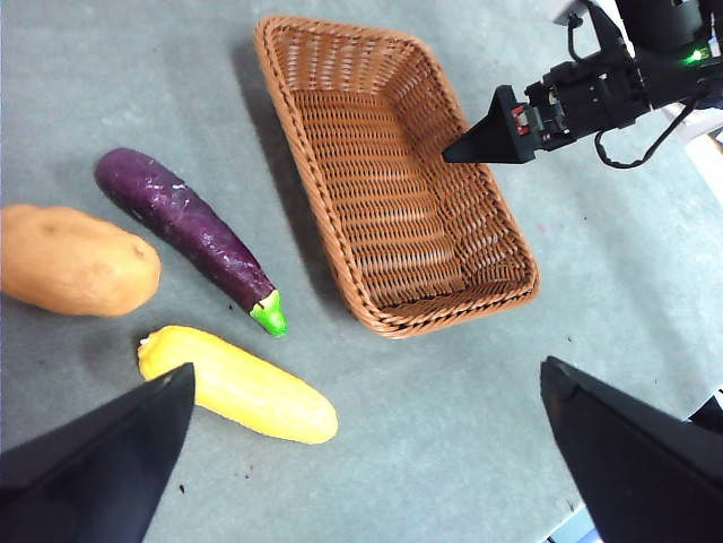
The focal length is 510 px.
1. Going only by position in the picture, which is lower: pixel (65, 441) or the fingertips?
Pixel (65, 441)
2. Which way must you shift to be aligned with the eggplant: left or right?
Left
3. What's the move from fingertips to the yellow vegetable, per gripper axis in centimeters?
Left by 8 centimetres, down by 10 centimetres, forward by 15 centimetres
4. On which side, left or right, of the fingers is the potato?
Left
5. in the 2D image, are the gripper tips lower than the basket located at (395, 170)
Yes
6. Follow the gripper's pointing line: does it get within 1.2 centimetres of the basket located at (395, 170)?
No
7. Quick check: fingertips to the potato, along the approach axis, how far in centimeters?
15 centimetres
